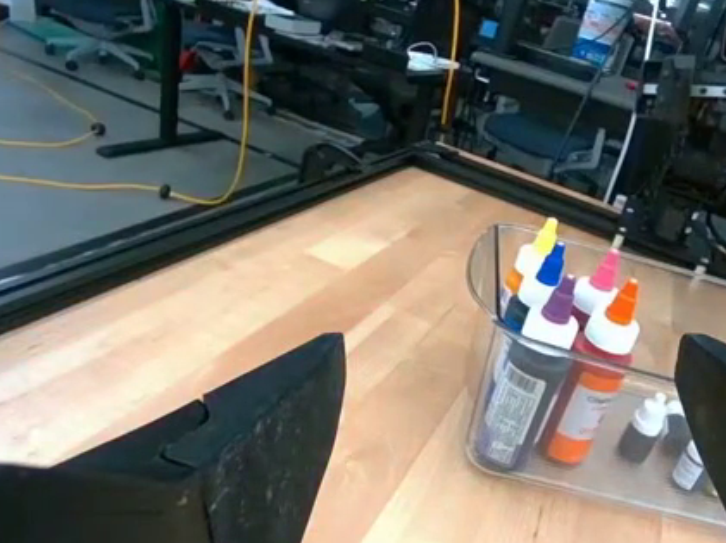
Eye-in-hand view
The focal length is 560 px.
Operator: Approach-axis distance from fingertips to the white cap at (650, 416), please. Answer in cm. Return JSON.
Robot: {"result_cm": 22.5}
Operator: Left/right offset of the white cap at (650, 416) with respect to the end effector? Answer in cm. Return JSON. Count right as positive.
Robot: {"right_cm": 12.9}
